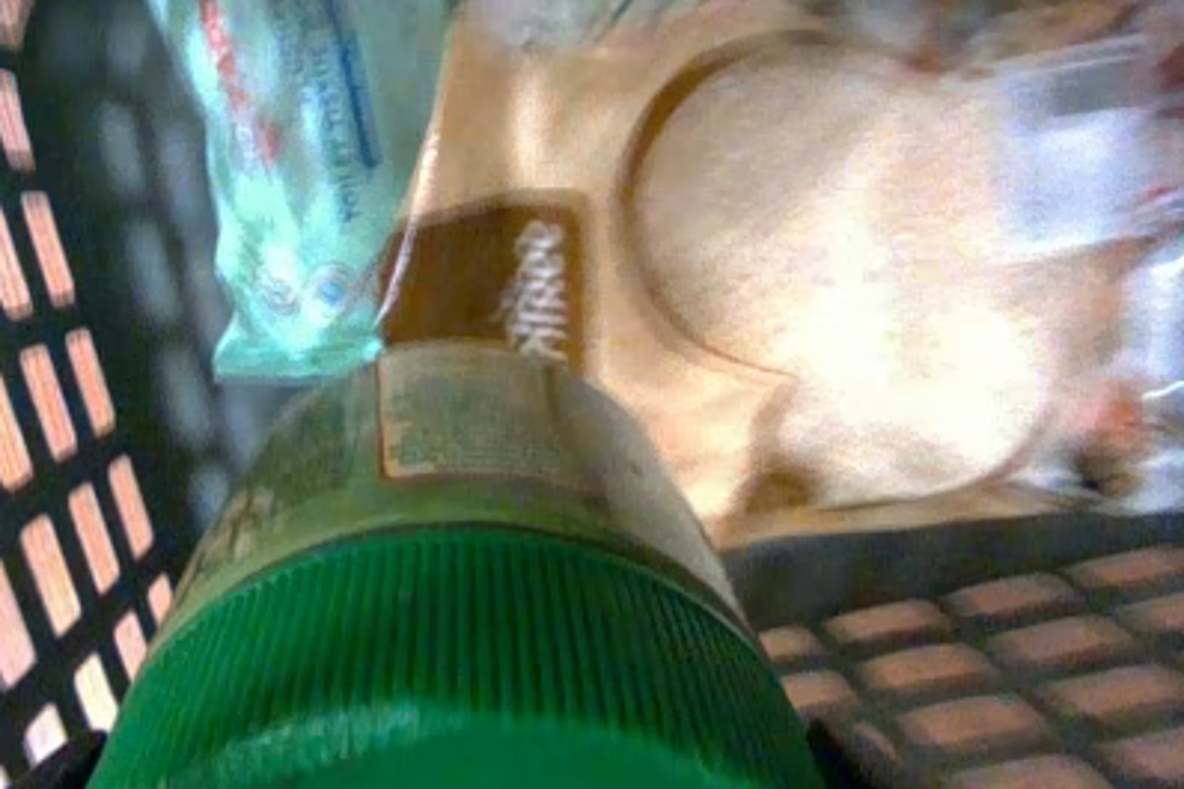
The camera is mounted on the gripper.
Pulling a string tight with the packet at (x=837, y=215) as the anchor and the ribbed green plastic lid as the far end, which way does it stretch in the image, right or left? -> left
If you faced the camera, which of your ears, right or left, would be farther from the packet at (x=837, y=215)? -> right
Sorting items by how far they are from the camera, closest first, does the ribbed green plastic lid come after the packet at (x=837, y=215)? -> no
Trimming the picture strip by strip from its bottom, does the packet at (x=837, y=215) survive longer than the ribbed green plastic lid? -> yes
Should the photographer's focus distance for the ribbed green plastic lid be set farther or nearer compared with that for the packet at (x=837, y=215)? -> nearer
